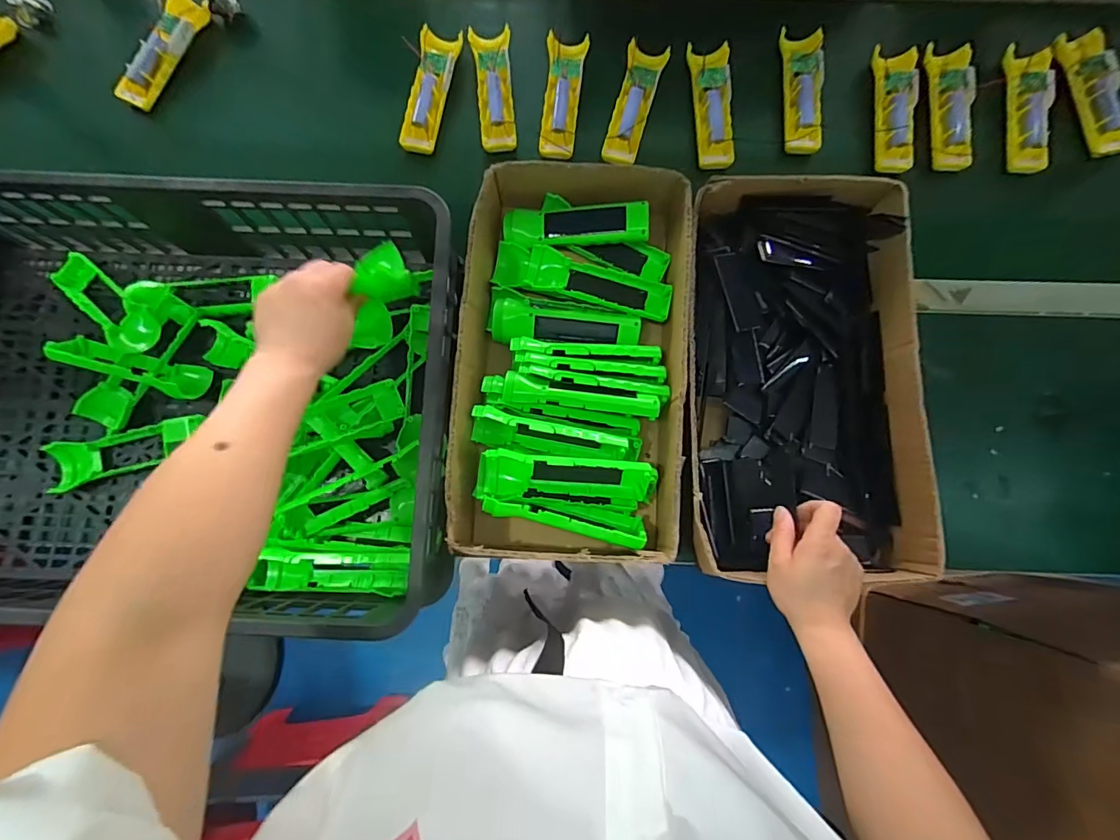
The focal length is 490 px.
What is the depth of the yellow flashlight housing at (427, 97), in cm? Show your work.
Edge pixels: (441, 38), (418, 153)
True size ≈ 15.1 cm
Size in pixels = √((441 − 418)² + (153 − 38)²) = 117 px
Depth = focal length × true size ÷ size in pixels = 490 × 15.1 ÷ 117 = 63.2 cm
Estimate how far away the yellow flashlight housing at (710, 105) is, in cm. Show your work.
Edge pixels: (707, 53), (713, 170)
True size ≈ 14.9 cm
Size in pixels = √((713 − 707)² + (170 − 53)²) = 117 px
Depth = focal length × true size ÷ size in pixels = 490 × 14.9 ÷ 117 = 62.4 cm
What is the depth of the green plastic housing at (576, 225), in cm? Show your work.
Edge pixels: (502, 230), (649, 221)
True size ≈ 16.5 cm
Size in pixels = √((649 − 502)² + (230 − 221)²) = 147 px
Depth = focal length × true size ÷ size in pixels = 490 × 16.5 ÷ 147 = 55.0 cm
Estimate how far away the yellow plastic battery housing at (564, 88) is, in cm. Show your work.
Edge pixels: (552, 31), (543, 158)
True size ≈ 16.2 cm
Size in pixels = √((552 − 543)² + (158 − 31)²) = 127 px
Depth = focal length × true size ÷ size in pixels = 490 × 16.2 ÷ 127 = 62.5 cm
